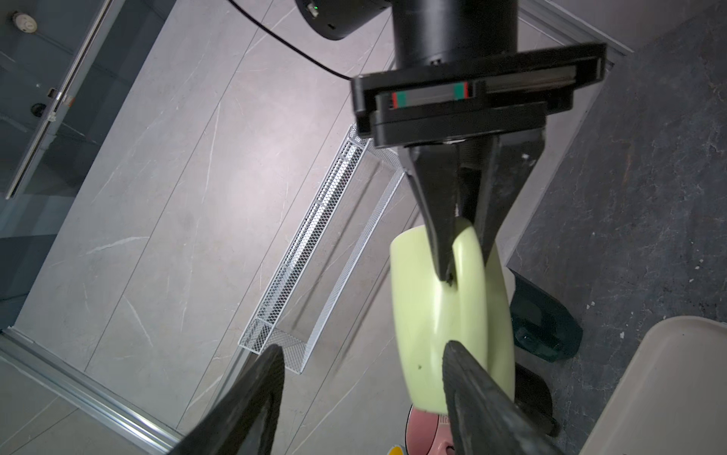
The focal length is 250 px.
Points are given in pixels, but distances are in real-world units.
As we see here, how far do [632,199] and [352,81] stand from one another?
452mm

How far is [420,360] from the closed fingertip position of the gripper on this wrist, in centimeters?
8.2

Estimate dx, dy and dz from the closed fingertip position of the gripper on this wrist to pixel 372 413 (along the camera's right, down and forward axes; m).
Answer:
(0.021, 0.381, 0.499)

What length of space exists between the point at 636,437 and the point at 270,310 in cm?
56.0

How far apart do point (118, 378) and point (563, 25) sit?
126.8cm

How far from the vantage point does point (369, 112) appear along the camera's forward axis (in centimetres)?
10.6

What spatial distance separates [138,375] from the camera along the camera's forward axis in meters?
0.601

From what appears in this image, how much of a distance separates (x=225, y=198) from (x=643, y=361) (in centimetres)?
71.6

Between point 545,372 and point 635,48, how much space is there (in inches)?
25.53

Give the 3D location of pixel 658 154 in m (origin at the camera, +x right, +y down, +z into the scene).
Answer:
(0.406, -0.078, 0.349)

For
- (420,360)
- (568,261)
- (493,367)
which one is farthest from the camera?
(568,261)

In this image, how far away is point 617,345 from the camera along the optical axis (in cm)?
28.5

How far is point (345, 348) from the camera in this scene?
0.596 meters

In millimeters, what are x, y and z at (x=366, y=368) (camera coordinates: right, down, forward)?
(8, 333, 594)

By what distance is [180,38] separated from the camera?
1.982 feet

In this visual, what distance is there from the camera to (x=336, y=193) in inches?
22.28

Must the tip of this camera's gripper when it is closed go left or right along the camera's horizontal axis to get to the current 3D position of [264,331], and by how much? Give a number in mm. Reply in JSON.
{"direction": "left", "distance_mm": 207}

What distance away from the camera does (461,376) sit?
3.05 inches

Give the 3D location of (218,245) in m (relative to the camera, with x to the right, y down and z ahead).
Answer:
(-0.342, 0.066, 0.599)

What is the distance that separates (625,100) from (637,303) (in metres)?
0.368

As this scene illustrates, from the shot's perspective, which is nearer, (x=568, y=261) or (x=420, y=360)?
(x=420, y=360)

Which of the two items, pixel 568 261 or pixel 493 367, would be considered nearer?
pixel 493 367

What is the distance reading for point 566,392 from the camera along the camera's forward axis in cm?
31.0

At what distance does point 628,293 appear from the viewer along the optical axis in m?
0.300

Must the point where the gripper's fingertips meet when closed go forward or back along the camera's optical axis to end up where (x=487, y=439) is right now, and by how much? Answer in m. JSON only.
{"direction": "back", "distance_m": 0.033}

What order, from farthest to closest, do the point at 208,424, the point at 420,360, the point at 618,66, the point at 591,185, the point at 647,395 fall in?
the point at 618,66
the point at 591,185
the point at 647,395
the point at 420,360
the point at 208,424
